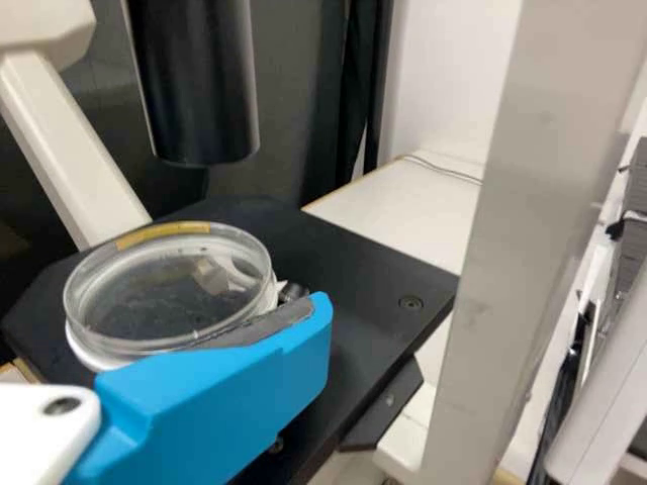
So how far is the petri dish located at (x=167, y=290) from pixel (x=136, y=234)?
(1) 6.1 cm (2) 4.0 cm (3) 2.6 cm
2

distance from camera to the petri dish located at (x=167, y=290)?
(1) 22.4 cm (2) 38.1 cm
1

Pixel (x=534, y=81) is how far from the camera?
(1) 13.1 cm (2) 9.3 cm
2

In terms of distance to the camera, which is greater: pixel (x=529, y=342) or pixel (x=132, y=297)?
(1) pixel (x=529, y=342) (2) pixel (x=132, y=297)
2

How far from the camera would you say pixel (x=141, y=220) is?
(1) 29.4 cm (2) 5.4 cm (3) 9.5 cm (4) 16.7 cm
1

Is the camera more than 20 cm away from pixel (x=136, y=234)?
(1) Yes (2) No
1

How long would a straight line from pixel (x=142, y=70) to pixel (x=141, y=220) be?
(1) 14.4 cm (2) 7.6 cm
1

